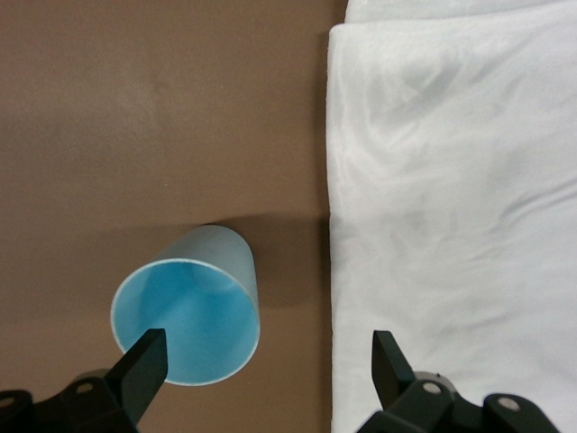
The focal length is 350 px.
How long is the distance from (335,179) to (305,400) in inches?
7.72

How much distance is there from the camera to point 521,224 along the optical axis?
0.246m

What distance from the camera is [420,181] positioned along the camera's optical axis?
234mm

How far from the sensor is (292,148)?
235 millimetres

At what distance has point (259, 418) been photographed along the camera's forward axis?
0.306 m

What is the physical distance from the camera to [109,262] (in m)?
0.258

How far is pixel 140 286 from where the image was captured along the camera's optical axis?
201 millimetres

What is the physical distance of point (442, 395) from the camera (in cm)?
10.1

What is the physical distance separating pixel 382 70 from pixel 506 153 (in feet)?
0.330

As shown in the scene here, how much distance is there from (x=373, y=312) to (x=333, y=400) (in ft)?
0.290

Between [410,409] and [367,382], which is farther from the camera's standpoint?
[367,382]

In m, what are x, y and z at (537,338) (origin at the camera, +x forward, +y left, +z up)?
(0.275, -0.195, -0.094)

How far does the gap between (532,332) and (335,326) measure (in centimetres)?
15.7

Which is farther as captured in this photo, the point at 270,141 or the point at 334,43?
the point at 270,141

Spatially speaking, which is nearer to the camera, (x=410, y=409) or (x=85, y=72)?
(x=410, y=409)

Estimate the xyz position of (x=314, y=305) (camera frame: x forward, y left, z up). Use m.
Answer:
(0.272, -0.018, -0.066)

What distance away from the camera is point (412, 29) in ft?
0.678

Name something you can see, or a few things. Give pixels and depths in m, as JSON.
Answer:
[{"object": "blue cup", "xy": [194, 311], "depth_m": 0.242}]
